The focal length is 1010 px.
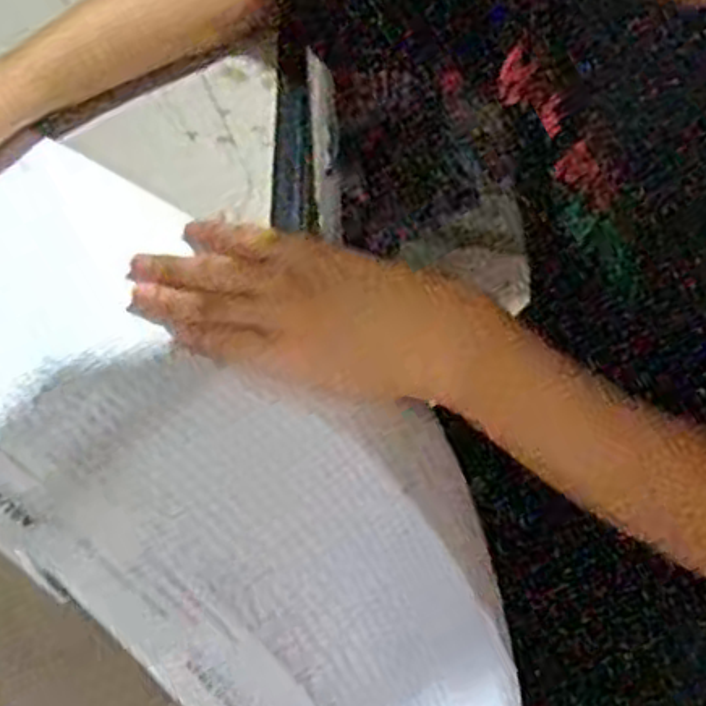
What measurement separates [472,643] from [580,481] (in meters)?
0.103

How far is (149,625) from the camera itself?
1.290ft

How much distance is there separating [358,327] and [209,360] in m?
0.076

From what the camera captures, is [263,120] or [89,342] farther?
[263,120]

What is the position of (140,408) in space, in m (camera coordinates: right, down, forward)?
(-0.103, 0.027, 0.488)

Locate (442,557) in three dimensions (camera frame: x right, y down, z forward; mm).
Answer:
(45, 102, 498)

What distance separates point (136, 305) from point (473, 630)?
0.789 feet

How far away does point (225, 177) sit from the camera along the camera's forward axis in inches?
23.84

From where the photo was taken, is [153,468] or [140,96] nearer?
[153,468]

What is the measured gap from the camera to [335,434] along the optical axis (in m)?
0.469

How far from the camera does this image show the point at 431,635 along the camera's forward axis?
0.463 meters

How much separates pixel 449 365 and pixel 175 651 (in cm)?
20.6

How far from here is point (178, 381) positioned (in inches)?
19.55

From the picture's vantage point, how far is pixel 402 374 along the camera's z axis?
504 millimetres

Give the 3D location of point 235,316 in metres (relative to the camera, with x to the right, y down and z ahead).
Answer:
(-0.058, -0.018, 0.500)

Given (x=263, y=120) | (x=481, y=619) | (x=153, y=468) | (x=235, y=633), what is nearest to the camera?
(x=235, y=633)

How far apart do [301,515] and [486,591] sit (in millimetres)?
137

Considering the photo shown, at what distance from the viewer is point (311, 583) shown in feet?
1.391

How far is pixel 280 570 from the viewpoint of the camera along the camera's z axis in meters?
0.425

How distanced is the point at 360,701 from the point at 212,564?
83 millimetres

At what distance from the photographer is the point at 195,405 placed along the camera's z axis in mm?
481

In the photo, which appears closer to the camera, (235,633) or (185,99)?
(235,633)

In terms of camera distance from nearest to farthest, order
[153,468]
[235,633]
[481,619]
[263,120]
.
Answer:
[235,633], [153,468], [481,619], [263,120]
